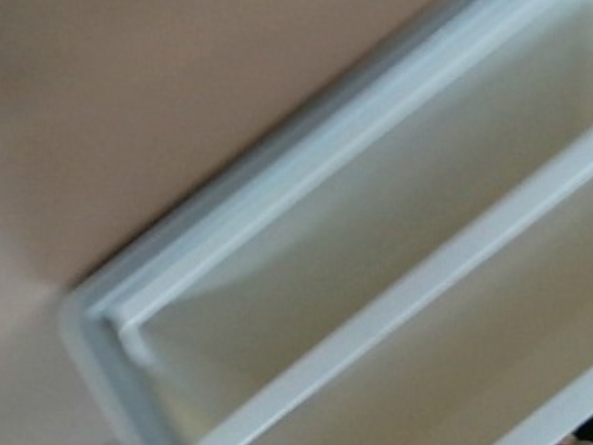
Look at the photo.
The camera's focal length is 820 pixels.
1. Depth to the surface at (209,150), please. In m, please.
about 0.321m
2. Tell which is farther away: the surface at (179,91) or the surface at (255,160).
the surface at (255,160)
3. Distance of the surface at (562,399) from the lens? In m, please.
about 0.273m
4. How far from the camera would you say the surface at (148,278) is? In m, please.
about 0.330m
